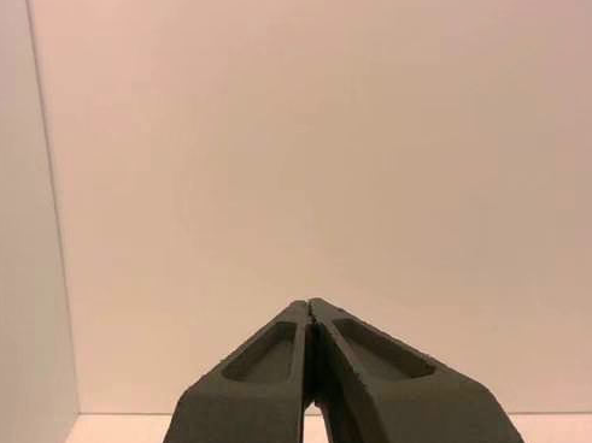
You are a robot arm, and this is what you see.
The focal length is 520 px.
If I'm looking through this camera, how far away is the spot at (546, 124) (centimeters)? Estimated at 51.9 cm.
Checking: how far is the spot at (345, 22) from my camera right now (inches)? Close to 19.3 in.
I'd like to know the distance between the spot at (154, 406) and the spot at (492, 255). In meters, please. roughly 0.421 m
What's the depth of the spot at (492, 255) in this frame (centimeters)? The depth is 55.9 cm.
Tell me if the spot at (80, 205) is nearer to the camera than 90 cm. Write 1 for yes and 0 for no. 1
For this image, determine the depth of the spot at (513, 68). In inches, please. 19.8 in from the camera.
